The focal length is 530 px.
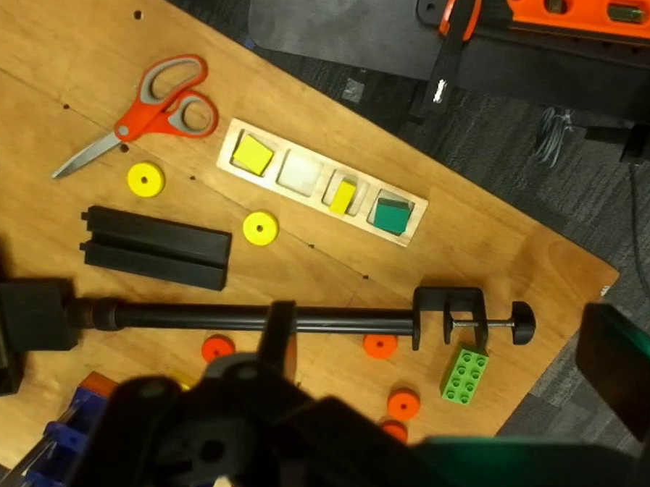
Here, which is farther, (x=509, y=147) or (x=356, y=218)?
(x=509, y=147)

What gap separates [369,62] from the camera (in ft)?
1.570

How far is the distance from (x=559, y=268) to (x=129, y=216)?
45.8cm

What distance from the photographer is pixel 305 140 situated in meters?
0.543

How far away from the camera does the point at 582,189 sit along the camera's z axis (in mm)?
1385

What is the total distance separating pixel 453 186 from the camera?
0.541 m

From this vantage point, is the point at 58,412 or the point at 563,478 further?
the point at 58,412

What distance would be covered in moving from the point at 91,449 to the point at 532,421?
5.570ft

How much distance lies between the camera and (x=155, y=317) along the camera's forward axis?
56.8 cm

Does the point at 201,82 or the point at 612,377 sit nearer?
the point at 612,377

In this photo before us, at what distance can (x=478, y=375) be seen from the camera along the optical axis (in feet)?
1.873

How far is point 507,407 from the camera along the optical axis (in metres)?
0.599

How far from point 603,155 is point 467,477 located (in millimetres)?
1482

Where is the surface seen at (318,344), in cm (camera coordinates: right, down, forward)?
(-0.7, 11.5, 59.9)

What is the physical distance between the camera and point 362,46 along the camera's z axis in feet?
1.560

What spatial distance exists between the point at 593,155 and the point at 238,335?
1.147 meters

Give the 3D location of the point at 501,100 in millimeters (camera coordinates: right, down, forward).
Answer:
(450, -365, 1344)

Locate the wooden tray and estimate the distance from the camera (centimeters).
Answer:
(322,182), 54.2 centimeters
